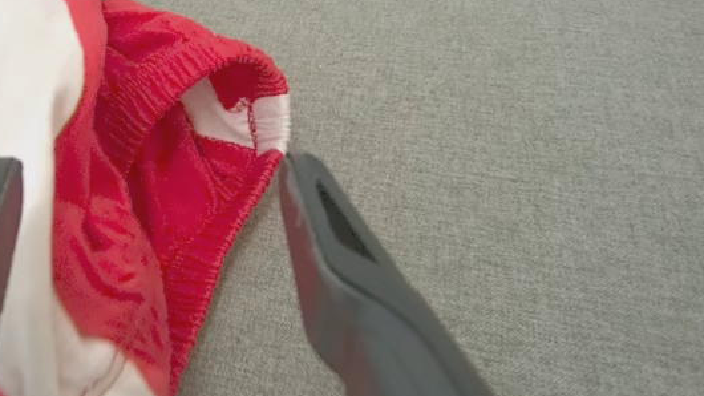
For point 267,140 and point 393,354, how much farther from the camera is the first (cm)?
12.7

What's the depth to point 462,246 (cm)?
20.9

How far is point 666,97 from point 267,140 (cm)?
14.9

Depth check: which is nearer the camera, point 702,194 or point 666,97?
point 702,194

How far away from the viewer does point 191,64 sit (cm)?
19.3

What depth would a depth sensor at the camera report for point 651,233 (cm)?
21.8

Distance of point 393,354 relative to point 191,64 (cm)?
13.8

